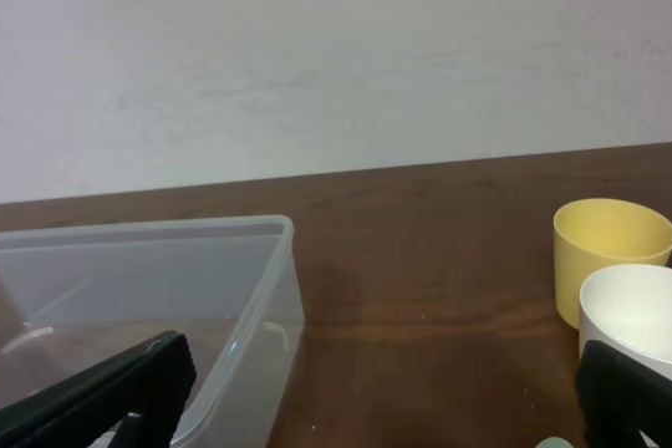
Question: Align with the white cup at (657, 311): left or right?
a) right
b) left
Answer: a

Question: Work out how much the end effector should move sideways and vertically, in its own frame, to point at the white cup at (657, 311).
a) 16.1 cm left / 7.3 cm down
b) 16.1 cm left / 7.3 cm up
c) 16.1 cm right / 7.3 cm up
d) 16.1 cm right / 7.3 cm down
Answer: d

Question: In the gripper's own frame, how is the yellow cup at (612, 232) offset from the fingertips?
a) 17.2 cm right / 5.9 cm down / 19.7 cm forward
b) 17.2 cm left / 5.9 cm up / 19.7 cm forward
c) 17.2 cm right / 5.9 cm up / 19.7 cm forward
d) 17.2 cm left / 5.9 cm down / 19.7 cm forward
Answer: a

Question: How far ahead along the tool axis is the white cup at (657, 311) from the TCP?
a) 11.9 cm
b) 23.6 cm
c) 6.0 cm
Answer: a

